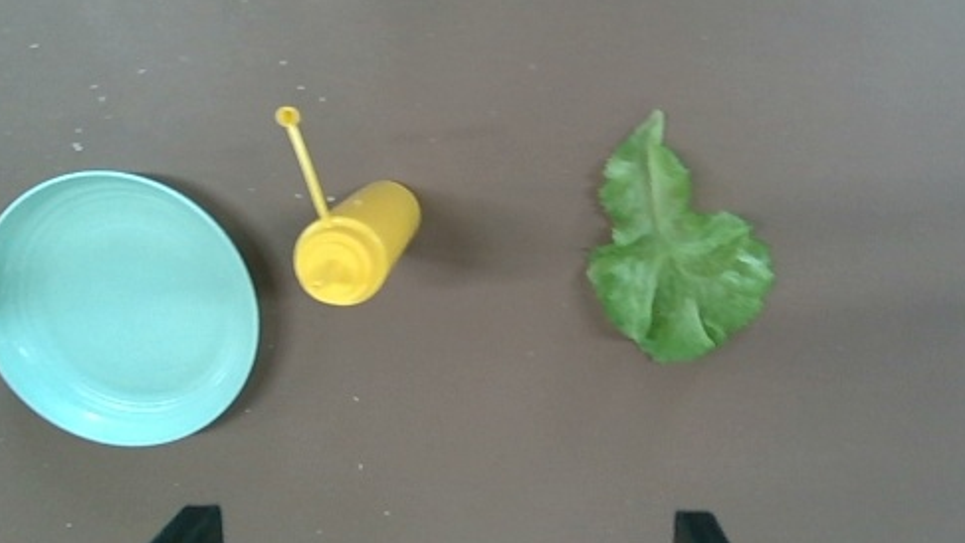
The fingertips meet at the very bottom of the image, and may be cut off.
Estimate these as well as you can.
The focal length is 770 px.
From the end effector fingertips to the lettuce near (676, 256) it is 15 inches.
